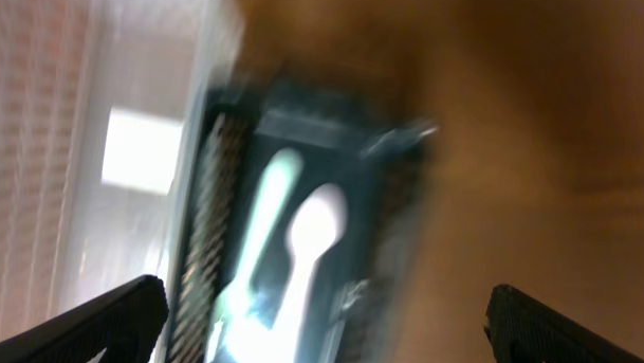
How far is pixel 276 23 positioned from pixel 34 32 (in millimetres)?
186

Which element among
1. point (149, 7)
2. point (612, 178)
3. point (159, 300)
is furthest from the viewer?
point (612, 178)

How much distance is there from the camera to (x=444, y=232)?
11.14 inches

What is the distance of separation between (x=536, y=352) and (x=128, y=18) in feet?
1.03

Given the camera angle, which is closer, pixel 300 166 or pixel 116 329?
pixel 116 329

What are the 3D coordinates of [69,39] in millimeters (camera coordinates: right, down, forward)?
(-195, -109, 263)

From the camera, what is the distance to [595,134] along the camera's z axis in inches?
10.91

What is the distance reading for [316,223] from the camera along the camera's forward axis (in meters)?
0.28

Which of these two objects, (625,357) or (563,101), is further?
(563,101)

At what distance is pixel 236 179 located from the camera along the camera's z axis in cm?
26.4

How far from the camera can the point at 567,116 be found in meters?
0.28

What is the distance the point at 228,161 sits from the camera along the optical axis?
0.24 metres

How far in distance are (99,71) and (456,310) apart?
1.141ft

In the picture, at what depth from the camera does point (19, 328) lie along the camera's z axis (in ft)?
0.93

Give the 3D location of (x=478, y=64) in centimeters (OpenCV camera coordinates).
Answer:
(12.4, -9.3, 27.0)

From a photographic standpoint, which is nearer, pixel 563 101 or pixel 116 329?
pixel 116 329

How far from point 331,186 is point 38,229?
240mm

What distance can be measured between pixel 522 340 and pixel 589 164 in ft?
0.89

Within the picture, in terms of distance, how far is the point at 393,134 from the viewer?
27.4cm

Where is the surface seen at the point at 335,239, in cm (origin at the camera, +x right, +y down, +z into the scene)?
(1.1, 4.7, 27.8)

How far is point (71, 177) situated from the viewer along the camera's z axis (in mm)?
273

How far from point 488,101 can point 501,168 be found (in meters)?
0.06

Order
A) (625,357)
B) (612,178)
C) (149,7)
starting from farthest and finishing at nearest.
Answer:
(612,178) → (149,7) → (625,357)
